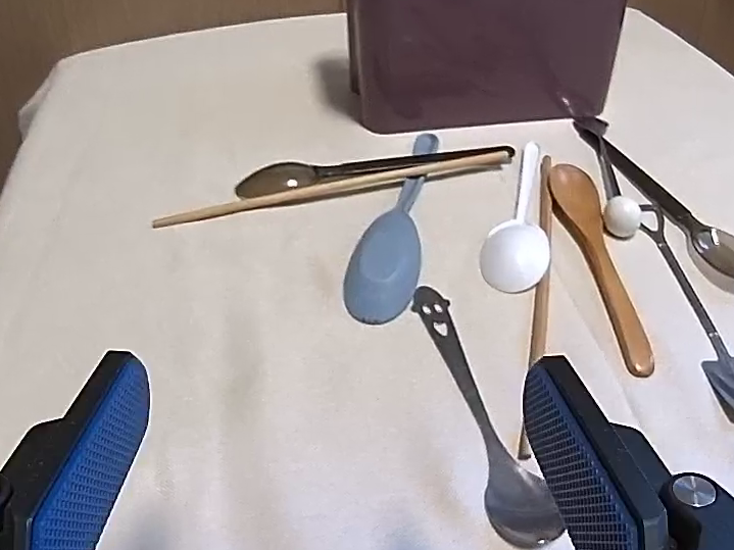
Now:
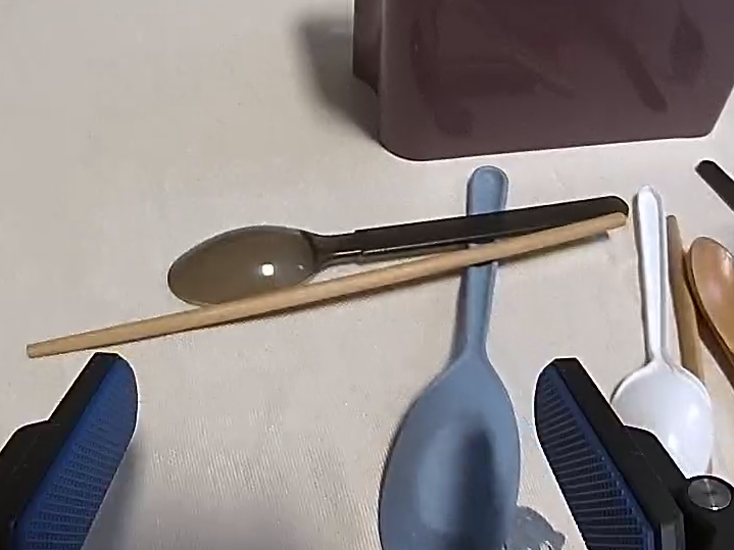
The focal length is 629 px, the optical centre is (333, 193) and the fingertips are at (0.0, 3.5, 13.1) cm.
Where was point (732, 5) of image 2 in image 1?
[589, 24]
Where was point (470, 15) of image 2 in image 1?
[409, 47]
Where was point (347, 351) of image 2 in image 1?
[331, 216]
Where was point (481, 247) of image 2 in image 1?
[414, 170]
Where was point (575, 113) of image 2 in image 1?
[497, 105]
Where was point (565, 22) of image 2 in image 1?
[473, 47]
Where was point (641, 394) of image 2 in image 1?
[500, 237]
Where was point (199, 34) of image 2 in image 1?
[251, 70]
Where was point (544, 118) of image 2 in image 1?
[475, 109]
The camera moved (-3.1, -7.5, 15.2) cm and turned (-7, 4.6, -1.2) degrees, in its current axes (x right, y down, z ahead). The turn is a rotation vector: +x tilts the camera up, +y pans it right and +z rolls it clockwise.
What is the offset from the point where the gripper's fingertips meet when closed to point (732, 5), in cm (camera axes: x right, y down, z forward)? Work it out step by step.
In image 1: (589, 24)
Lens distortion: too large to triangulate
Estimated depth ≈ 21.7 cm
Right of the camera ≈ 16.8 cm
Down from the camera ≈ -7.9 cm
From the fingertips = (right, down, depth) − fingertips = (16.8, -7.9, 21.7) − (0.0, 3.5, 13.1) = (16.8, -11.4, 8.6) cm
Would closing now pinch that exact spot? no
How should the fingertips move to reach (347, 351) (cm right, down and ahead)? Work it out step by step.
In image 1: (331, 216)
Lens distortion: small
Corrected for the turn = (331, 216) rotated by (7, -4.6, 1.2) degrees = (281, 138)
Parallax in y = 138 − 351 = -213 px
Pixels from centre = 138 − 193 = -55 px
Depth = (focal length × move down − pixels from centre × move ahead) ÷ parallax = (629 × (-7.5) − (-55) × 15.2) ÷ (-213) = (-4717.5 − (-836)) ÷ (-213) = -3881.5 ÷ (-213) = 18.2 cm
Right of the camera = (x − centre x) × depth ÷ focal length = (347 − 333) × 18.2 ÷ 629 = 0.4 cm
Down from the camera = (y − centre y) × depth ÷ focal length = (351 − 193) × 18.2 ÷ 629 = 4.6 cm
From the fingertips = (right, down, depth) − fingertips = (0.4, 4.6, 18.2) − (0.0, 3.5, 13.1) = (0.4, 1.1, 5.1) cm
Would closing now pinch that exact spot? no
